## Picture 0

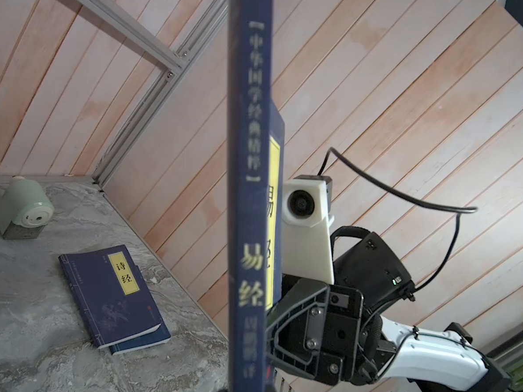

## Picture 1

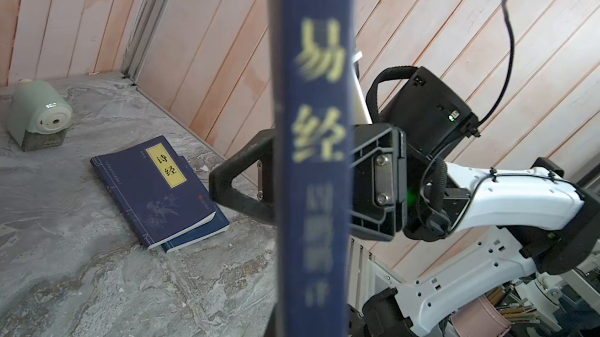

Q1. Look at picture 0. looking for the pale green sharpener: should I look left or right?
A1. left

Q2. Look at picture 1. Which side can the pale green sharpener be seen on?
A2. left

